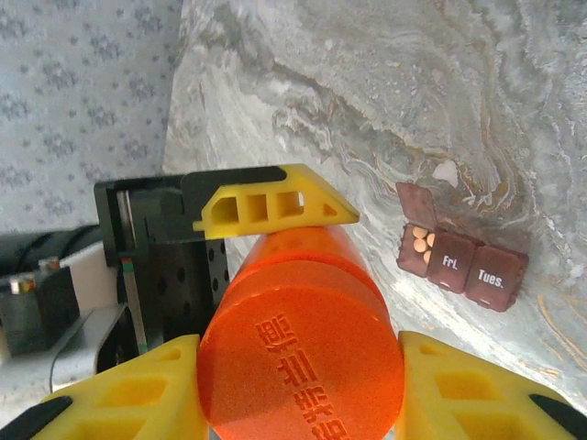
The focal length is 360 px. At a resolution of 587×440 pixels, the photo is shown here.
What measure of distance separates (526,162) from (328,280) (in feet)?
0.715

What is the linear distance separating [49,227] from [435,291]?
68.5 cm

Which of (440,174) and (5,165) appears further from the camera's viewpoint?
(5,165)

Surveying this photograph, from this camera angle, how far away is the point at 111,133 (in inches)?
26.03

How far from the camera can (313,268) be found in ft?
0.285

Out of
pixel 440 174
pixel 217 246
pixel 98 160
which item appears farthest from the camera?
pixel 98 160

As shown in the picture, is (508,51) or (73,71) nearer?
(508,51)

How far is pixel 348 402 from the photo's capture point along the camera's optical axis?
8.1cm

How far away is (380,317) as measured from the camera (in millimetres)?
78

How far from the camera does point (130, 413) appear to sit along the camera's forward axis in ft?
0.193

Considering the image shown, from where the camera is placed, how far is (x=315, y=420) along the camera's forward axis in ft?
0.273

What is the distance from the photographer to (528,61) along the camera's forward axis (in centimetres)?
23.0

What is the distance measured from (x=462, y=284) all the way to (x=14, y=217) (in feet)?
2.342

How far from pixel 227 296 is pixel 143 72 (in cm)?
68.2

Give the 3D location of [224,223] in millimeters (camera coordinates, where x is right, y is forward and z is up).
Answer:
(-27, 136, -1)

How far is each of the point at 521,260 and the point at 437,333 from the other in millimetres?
96

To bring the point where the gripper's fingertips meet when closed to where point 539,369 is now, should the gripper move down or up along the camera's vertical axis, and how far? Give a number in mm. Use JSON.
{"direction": "down", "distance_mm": 65}

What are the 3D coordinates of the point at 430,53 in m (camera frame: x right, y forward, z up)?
(0.106, 0.278, 0.131)

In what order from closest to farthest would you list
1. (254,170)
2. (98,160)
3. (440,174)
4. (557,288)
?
(254,170)
(557,288)
(440,174)
(98,160)

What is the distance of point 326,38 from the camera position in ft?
1.168

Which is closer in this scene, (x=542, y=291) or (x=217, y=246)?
(x=217, y=246)

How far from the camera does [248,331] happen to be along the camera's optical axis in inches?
3.11

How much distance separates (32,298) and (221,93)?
0.473 m

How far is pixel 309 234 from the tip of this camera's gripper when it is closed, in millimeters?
44

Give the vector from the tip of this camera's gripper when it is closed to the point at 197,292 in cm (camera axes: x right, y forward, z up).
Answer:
(-4.8, 8.0, 0.0)

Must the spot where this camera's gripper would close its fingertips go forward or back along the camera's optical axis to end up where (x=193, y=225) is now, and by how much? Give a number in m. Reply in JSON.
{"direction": "forward", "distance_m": 0.040}

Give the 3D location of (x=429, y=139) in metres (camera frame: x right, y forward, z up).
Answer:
(0.107, 0.284, 0.064)
